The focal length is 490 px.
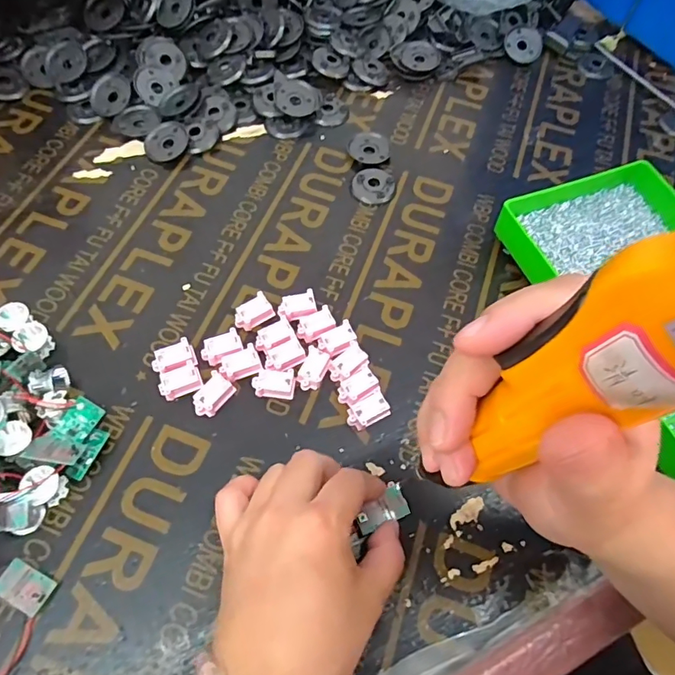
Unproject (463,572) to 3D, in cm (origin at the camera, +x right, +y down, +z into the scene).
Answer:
(7.8, 14.6, 30.2)

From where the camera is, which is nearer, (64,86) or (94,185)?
(94,185)

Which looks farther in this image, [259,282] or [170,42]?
[170,42]

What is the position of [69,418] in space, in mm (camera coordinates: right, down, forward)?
(-177, 54, 320)

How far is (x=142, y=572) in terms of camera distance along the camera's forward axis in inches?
11.49

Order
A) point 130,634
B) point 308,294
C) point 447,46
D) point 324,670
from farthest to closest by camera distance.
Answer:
point 447,46
point 308,294
point 130,634
point 324,670

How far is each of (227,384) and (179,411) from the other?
0.125ft

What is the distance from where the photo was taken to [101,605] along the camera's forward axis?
283 mm

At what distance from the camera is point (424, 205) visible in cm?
44.2

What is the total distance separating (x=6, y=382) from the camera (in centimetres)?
33.3

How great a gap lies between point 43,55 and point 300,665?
1.896 ft

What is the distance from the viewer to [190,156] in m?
0.456

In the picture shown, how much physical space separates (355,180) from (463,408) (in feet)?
1.047

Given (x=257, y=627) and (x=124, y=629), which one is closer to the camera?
(x=257, y=627)

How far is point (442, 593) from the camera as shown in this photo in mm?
295

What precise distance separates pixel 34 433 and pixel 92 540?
0.082 meters

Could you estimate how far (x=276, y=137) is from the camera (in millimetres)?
480

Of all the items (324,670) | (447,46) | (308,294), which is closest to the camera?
(324,670)

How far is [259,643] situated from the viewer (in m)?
0.217

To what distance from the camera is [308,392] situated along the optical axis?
1.150 ft

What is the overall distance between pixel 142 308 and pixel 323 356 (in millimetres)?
148

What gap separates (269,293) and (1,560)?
24.0 cm

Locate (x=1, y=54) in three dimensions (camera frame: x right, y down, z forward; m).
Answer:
(-0.338, -0.285, 0.489)
